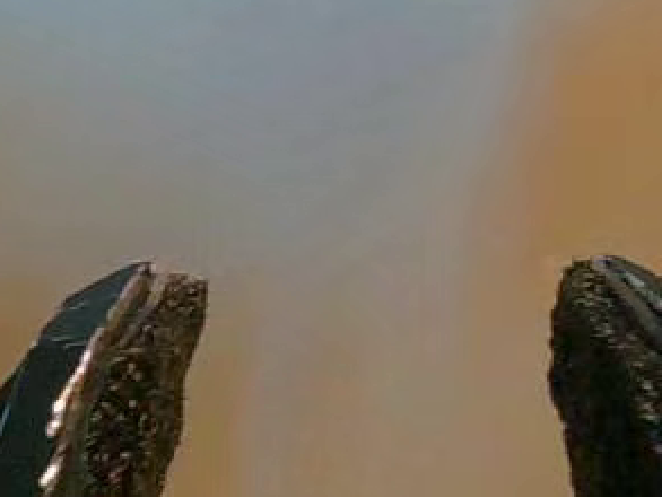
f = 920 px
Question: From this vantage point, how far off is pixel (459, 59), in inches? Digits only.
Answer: 11.5

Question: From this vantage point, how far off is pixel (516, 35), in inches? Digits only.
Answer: 12.0

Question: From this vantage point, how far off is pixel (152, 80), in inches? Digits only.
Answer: 8.6

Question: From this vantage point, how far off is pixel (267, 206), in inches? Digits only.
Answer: 10.6

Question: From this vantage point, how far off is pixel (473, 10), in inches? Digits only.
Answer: 11.2

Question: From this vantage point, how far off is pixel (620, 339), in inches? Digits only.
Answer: 3.6

